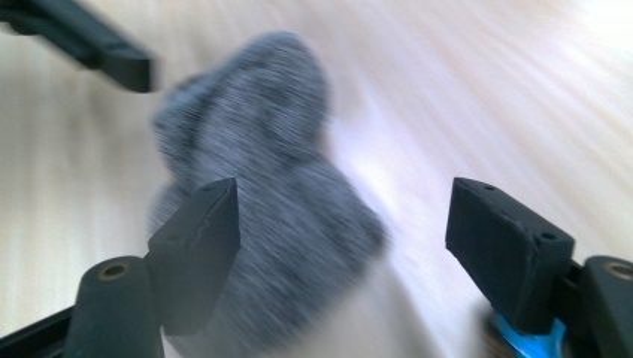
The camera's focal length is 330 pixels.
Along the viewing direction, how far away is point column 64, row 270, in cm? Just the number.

18

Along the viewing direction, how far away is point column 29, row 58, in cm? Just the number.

28

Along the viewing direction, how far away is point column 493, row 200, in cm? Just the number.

8

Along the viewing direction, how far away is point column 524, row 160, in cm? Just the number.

18

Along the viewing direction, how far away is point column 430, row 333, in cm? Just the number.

14

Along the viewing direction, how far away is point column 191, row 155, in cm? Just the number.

16

